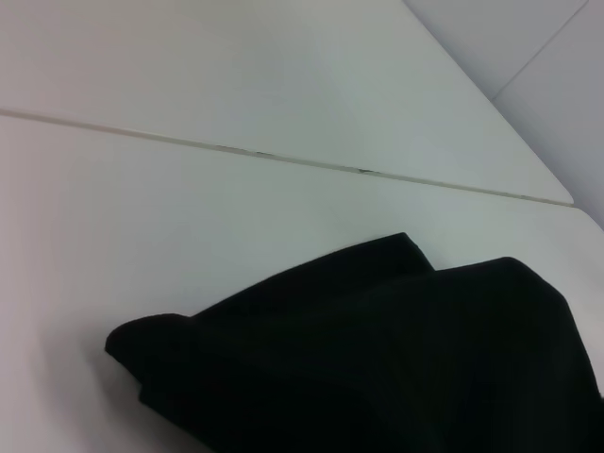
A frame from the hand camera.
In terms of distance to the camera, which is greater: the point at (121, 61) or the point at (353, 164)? The point at (353, 164).
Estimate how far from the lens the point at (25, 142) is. 10.4 in.
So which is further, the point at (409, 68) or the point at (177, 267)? The point at (409, 68).
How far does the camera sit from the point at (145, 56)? 14.8 in.
